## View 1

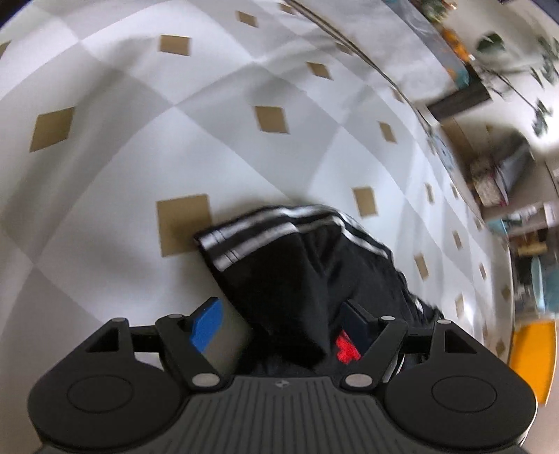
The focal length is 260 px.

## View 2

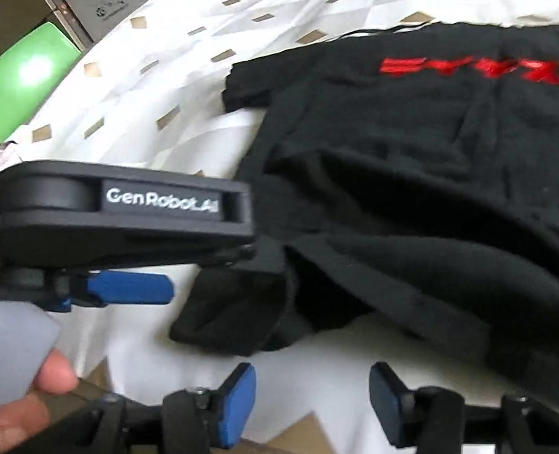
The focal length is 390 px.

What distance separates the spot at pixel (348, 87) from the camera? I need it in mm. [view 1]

400 mm

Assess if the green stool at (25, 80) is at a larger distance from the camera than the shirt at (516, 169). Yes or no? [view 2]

yes

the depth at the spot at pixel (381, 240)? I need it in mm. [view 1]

348 mm

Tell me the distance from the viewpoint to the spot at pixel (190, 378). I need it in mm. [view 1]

62 mm

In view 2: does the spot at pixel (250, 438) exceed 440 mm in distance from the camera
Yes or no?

no

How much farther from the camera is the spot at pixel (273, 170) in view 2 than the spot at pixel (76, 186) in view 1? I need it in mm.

189 mm

